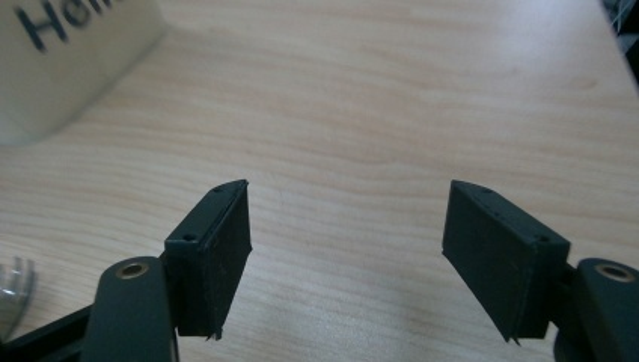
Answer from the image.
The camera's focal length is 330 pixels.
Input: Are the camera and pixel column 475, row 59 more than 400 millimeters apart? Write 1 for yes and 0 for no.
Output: 0
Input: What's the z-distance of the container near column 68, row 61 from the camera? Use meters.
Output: 0.178
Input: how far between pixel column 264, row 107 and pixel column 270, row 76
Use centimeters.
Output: 3.0
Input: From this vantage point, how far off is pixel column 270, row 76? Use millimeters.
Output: 209
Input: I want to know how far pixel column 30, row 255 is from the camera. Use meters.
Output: 0.141
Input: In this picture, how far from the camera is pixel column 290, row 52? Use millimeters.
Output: 224
